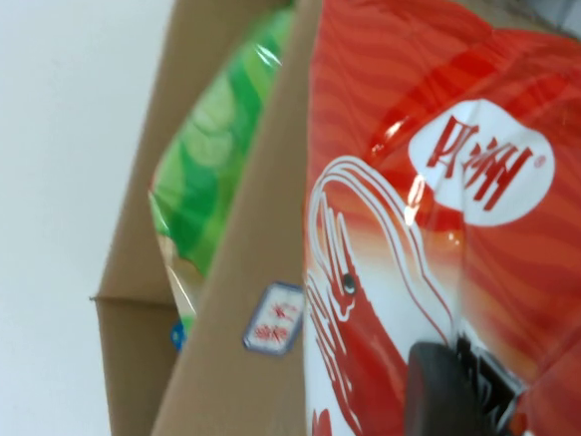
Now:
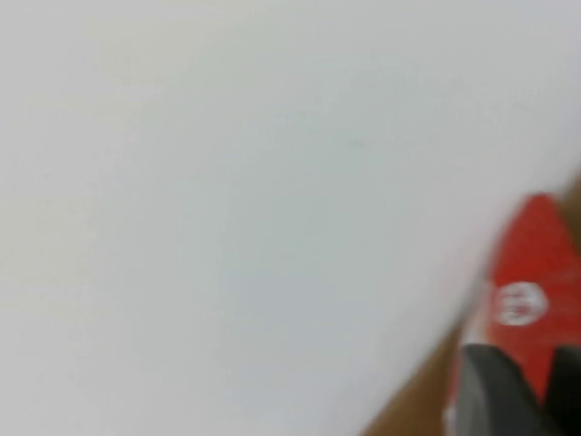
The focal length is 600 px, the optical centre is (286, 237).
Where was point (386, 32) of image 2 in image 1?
out of view
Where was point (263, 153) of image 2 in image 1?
out of view
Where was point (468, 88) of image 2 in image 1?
out of view
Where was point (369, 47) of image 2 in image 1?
out of view
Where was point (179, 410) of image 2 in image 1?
out of view
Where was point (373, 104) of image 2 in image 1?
out of view
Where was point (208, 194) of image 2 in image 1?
out of view
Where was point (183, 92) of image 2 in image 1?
out of view
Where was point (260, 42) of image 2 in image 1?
out of view
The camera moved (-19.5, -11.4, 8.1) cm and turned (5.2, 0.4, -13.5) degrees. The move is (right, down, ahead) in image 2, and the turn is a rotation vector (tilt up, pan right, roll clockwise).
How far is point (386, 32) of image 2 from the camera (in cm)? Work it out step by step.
Match in image 1: out of view, so can't triangulate
Depth ≈ 29.4 cm
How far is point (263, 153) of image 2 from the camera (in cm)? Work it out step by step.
Match in image 1: out of view, so can't triangulate
Depth ≈ 31.2 cm
